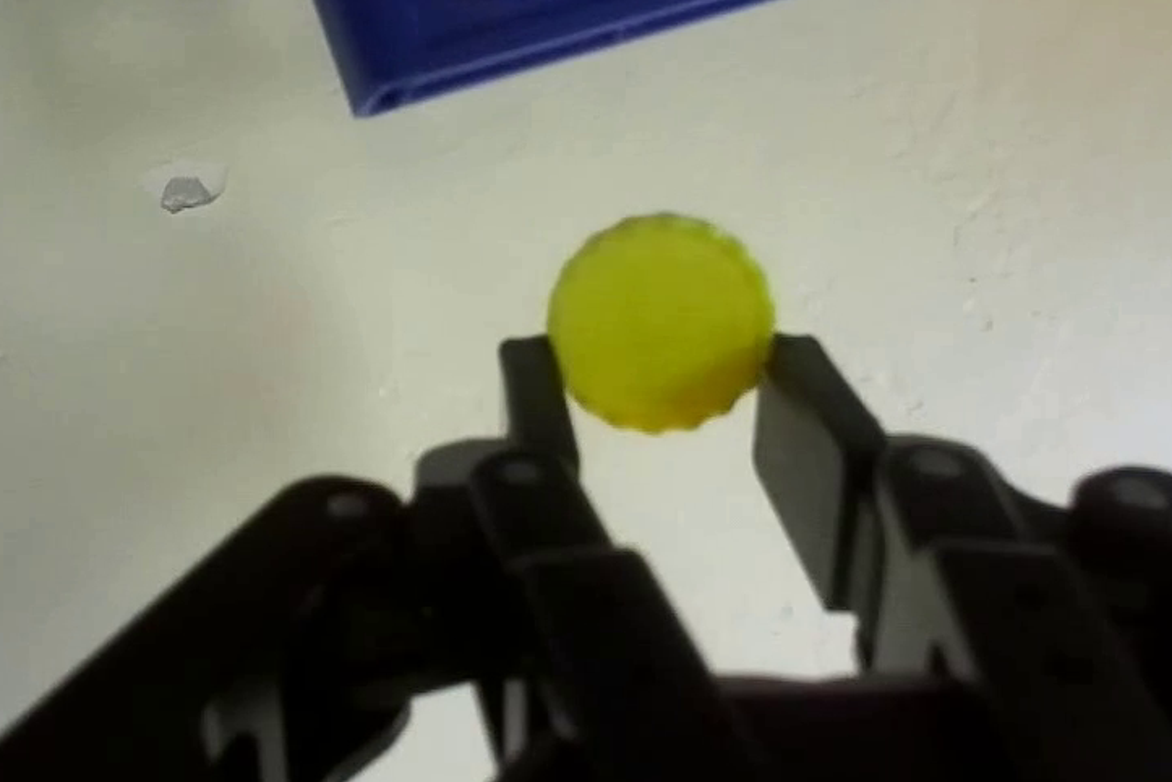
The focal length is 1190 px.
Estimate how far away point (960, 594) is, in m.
0.097
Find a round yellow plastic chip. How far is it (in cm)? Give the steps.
Pixel: (657, 315)
Edges: (626, 219), (697, 423)
Size in the image = √((697 − 626)² + (423 − 219)²) = 216 px
Actual size ≈ 3.0 cm
Distance = focal length × actual size ÷ size in the image = 1190 × 3.0 ÷ 216 = 16.5 cm
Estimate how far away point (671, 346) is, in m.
0.165
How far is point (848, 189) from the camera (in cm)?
37.9
